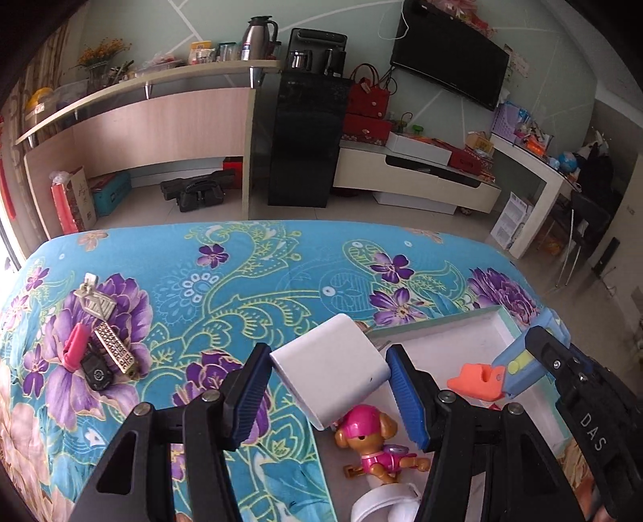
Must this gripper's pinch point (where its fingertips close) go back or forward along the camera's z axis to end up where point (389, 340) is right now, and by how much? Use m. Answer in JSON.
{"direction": "forward", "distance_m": 0.120}

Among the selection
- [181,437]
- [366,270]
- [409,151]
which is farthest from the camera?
[409,151]

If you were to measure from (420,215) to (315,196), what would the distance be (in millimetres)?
720

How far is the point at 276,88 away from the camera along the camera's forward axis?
3.296 ft

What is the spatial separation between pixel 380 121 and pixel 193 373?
4.888 ft

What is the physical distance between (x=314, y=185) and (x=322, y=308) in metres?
1.085

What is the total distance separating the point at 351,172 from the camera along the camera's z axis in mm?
1229

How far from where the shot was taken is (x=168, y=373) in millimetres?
191

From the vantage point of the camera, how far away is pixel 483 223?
1.705 meters

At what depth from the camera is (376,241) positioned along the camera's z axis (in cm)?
38.0

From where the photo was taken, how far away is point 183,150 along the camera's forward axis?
3.443 ft

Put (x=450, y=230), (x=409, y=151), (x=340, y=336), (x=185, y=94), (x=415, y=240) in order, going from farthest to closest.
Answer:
(x=450, y=230) → (x=409, y=151) → (x=185, y=94) → (x=415, y=240) → (x=340, y=336)

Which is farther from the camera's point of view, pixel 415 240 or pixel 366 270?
pixel 415 240

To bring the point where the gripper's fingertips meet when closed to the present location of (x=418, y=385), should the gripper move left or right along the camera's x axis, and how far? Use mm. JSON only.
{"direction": "right", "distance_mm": 35}

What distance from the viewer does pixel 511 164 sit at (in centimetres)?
156.8

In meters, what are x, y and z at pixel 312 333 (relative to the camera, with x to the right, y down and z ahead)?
(-0.006, 0.023, 0.111)

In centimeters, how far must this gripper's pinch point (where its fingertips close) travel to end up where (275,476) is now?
12.8

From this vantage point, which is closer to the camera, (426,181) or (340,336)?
(340,336)

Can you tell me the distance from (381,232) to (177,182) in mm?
1141

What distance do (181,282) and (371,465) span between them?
11.01 inches

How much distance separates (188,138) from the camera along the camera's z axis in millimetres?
1007

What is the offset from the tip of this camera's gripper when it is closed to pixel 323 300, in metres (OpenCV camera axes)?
(-0.003, -0.014, 0.156)

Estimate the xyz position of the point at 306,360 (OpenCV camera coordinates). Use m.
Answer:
(-0.008, 0.034, 0.102)

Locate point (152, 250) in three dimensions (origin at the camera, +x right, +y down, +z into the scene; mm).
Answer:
(-254, -48, 292)

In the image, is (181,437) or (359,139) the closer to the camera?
(181,437)

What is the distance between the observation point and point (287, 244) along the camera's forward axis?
0.340 meters

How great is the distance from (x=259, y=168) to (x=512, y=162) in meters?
2.127
